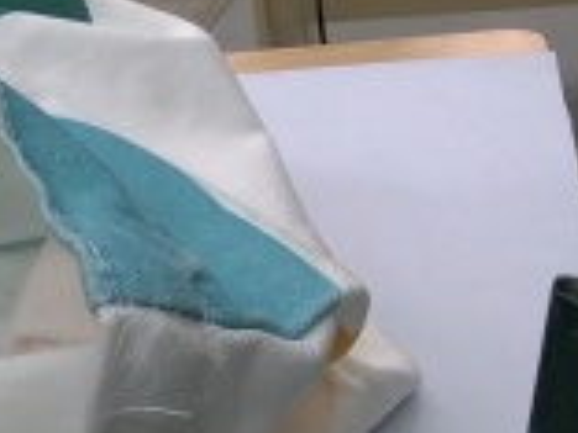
How far away does the spot at (557, 86) sit from the point where this was shot, in cm?
=> 42.1 cm.
Does the camera see the spot at (138, 35) at a greater distance than the spot at (539, 105)? Return a boolean.
=> False
The spot at (405, 123) vs the spot at (305, 9), which is nearer the lens?
=> The spot at (405, 123).
